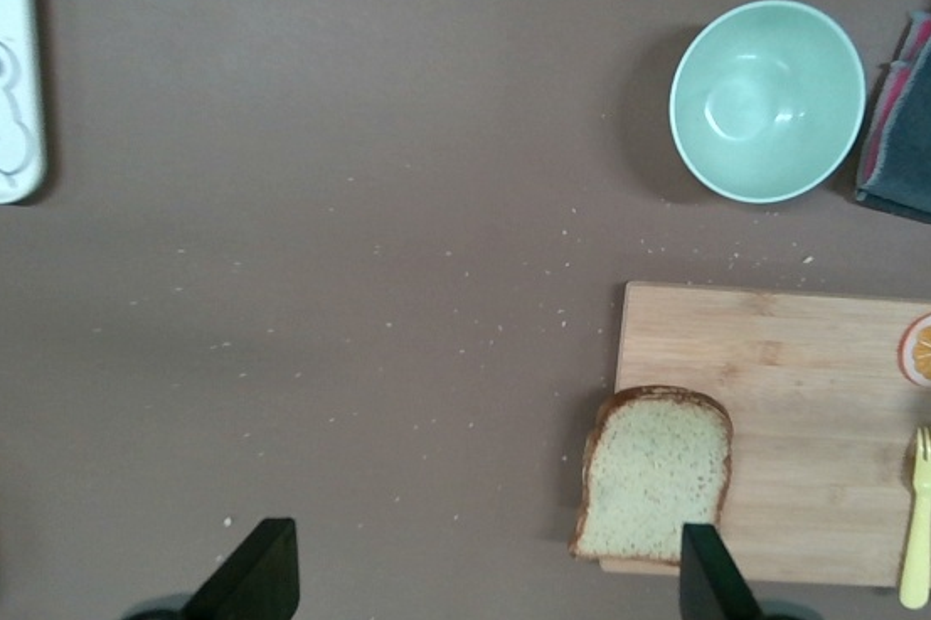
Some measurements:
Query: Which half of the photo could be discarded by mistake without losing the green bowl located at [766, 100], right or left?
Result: left
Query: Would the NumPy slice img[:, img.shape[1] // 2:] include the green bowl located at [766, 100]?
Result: yes
